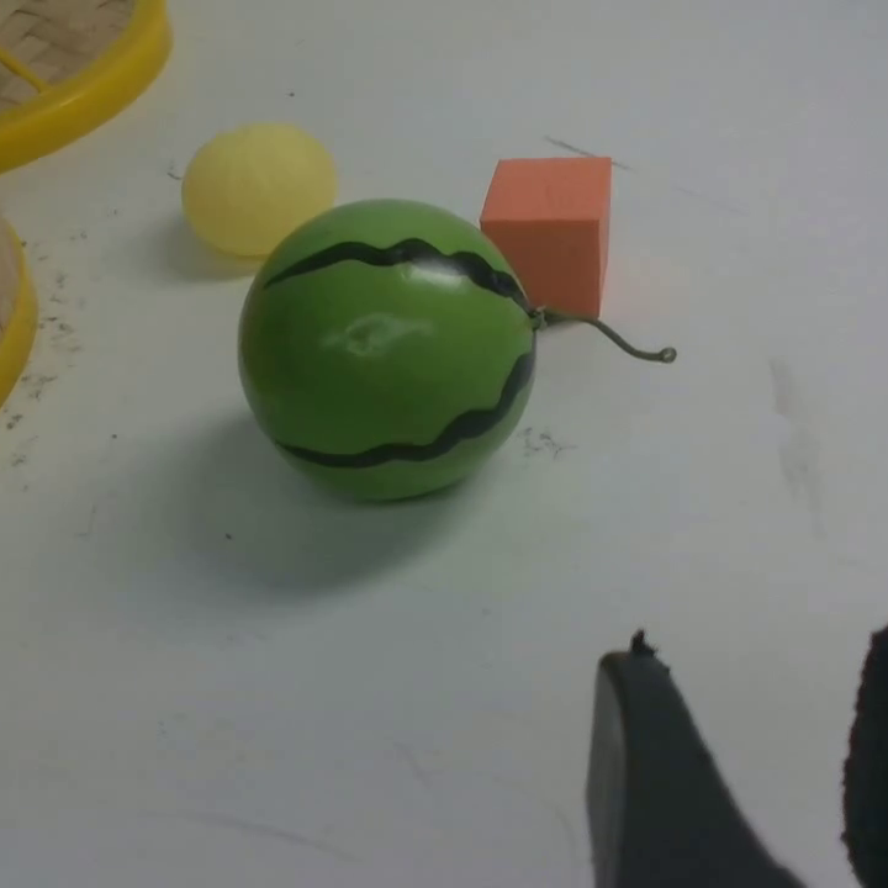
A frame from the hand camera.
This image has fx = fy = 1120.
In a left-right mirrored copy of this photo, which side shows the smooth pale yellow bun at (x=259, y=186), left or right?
right
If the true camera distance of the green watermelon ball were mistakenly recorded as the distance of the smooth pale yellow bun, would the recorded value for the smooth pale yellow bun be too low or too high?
too low
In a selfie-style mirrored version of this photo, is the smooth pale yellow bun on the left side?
no
